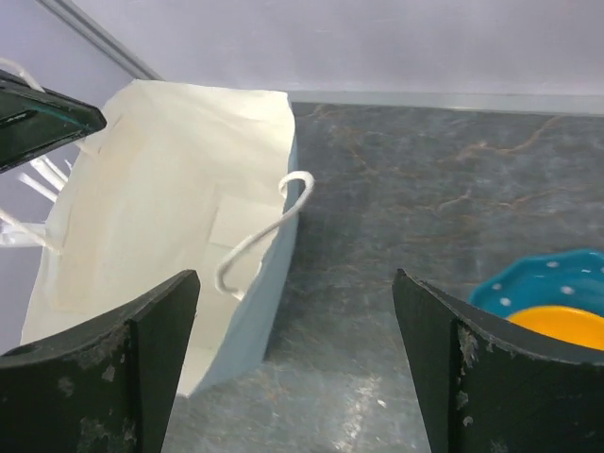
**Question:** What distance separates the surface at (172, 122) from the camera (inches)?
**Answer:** 11.9 in.

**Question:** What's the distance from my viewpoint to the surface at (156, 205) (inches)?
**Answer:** 13.0 in.

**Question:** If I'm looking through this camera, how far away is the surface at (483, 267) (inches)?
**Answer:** 14.9 in.

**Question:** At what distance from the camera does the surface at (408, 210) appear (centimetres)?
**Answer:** 43.9 cm.

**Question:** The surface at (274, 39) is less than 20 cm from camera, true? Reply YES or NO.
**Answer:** NO.

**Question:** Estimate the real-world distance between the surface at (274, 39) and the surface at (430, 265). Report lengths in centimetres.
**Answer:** 37.8 cm.

